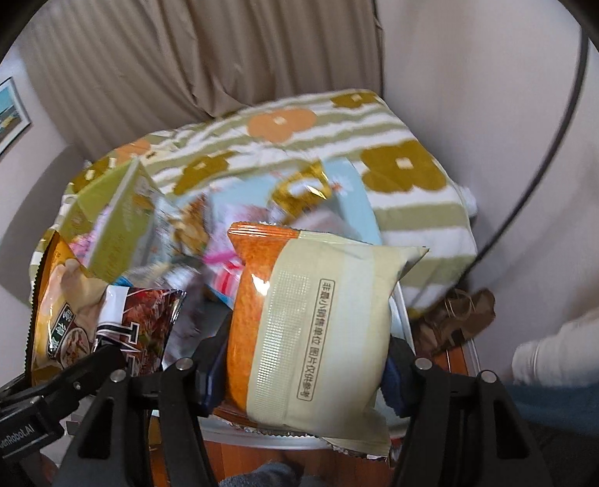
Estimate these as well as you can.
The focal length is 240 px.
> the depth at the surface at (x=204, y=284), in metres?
0.24 metres.
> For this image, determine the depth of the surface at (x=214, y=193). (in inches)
18 inches.
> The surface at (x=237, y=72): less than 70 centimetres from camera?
No.
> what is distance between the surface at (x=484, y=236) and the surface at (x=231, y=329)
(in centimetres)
83 centimetres.
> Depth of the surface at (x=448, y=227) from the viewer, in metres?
0.52 metres.
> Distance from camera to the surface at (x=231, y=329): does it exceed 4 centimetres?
Yes.
